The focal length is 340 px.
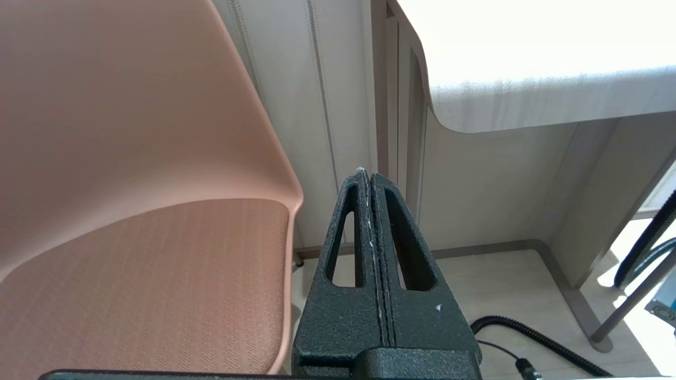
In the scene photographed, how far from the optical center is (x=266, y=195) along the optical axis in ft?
2.21

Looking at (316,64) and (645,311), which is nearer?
(316,64)

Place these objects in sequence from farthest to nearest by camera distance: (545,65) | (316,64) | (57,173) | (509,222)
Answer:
(509,222) → (316,64) → (57,173) → (545,65)

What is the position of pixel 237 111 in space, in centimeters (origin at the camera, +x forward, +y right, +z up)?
(60.6, -17.9, 15.0)

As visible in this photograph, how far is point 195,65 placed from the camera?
0.56 metres

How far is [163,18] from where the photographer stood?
51.1 centimetres

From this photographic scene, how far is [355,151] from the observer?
92.4 cm

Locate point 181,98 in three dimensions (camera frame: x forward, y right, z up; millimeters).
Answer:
(583, -268, 167)

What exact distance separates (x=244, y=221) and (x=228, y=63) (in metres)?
0.27

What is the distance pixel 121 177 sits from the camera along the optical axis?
646 mm

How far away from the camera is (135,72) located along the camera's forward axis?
1.783ft

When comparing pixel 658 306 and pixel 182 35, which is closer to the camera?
pixel 182 35

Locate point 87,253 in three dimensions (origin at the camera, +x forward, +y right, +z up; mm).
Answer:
(604, -445, -103)

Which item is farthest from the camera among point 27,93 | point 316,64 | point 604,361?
point 604,361

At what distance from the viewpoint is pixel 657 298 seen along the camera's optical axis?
2.719ft

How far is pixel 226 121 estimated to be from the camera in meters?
0.62

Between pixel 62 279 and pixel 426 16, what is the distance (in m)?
0.67

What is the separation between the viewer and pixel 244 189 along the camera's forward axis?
686 millimetres

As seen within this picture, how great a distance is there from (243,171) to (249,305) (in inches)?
11.79

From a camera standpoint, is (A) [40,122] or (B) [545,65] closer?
(B) [545,65]

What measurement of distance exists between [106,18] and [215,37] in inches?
5.93

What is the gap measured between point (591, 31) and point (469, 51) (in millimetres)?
94

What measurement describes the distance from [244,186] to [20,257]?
16.38 inches
